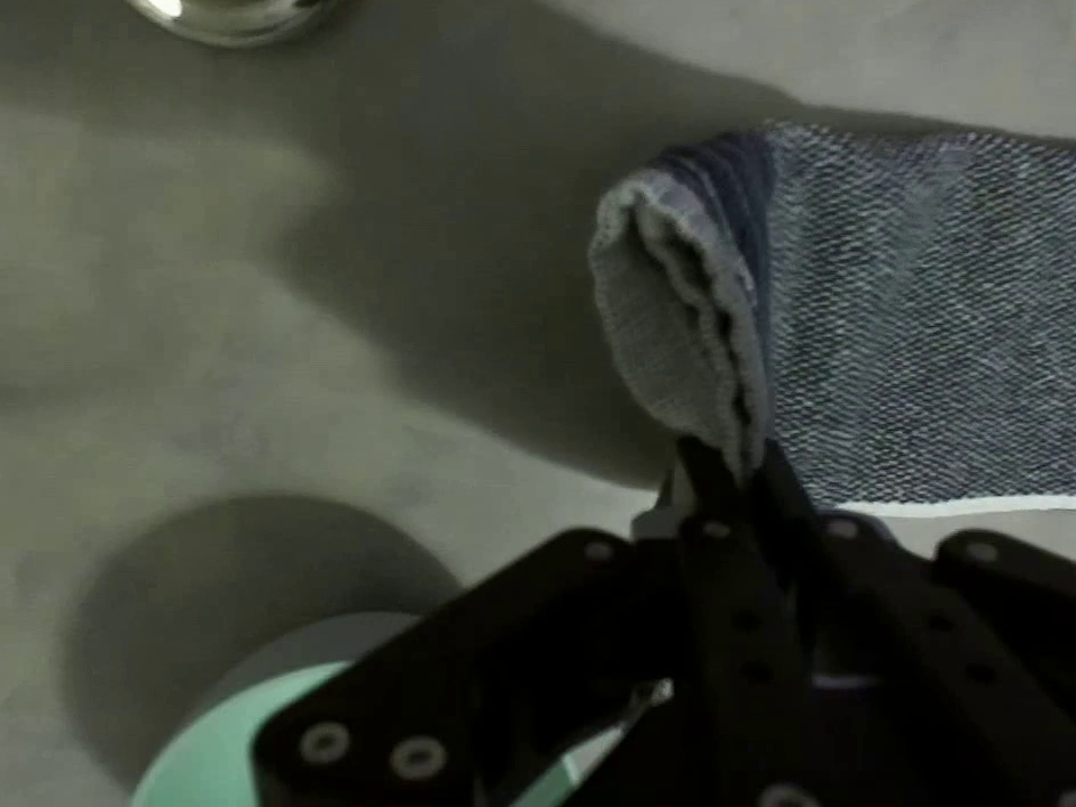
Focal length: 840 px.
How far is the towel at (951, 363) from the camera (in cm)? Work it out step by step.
Physical size ≈ 14.9 cm
Opposite edges: (951, 133), (951, 513)
Size in pixels = 513 - 133 = 380 px
Depth = focal length × physical size / size in pixels = 840 × 14.9 / 380 = 32.9 cm
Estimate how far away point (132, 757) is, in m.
0.341
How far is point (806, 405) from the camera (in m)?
0.321
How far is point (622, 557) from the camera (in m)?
0.121
